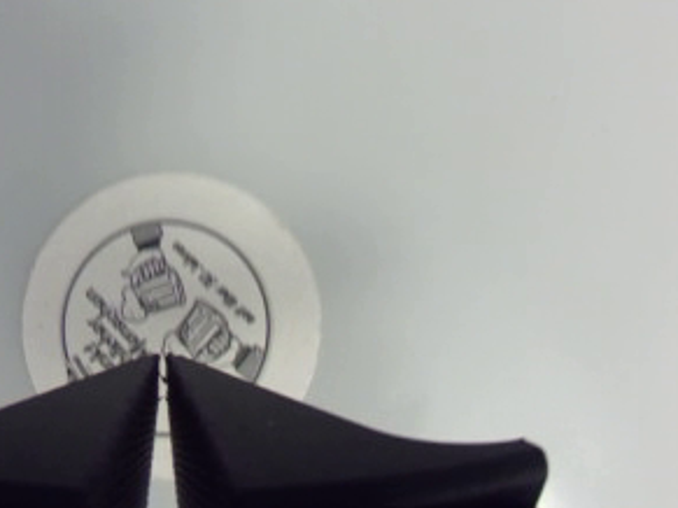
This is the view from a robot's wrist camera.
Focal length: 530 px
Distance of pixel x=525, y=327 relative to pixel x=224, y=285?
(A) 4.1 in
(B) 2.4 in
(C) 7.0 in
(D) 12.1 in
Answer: A
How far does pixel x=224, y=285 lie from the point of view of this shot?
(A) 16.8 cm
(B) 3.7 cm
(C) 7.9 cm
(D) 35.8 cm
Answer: A
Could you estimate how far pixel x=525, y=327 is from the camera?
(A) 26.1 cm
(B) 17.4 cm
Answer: B
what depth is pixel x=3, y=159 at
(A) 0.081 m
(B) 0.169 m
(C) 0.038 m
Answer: B
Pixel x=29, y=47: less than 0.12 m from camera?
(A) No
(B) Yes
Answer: A
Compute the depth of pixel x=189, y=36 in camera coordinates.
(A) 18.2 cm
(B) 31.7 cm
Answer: A
